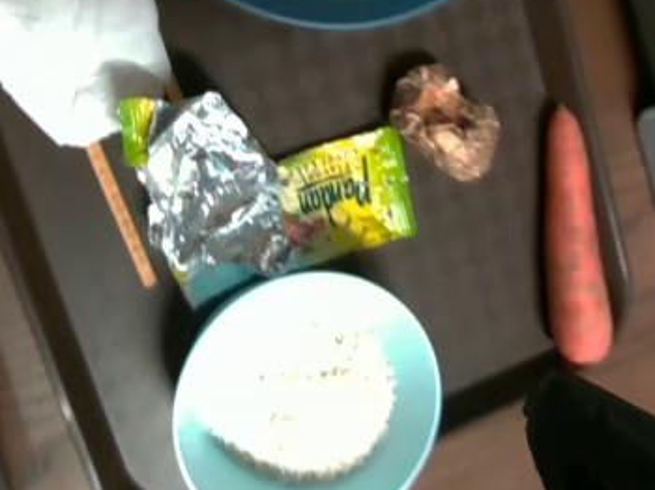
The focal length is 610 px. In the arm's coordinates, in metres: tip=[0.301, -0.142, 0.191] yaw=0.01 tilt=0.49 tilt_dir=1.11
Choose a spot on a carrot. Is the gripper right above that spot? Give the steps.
Carrot: at (579, 298)
Spot straight below the gripper: (142, 253)
Gap right in the image ≈ 0.222 m
Gap up in the image ≈ -0.024 m
Image right, in the arm's axes = (cos(yaw), sin(yaw)) = (cos(0.01), sin(0.01)) = (1.000, 0.010)
Image up, in the arm's axes = (-sin(yaw), cos(yaw)) = (-0.010, 1.000)
Move = gap right × image right + gap up × image up = 0.222 × (1.000, 0.010) + (-0.024) × (-0.010, 1.000) = (0.222, -0.022) m
Target = tip + move = (0.301, -0.142) + (0.222, -0.022) = (0.523, -0.164) m
Distance to move = √(0.222² + (-0.022)²) = 0.223 m
Lined up (within 0.02 m)? 0.223 ≥ 0.02, so no
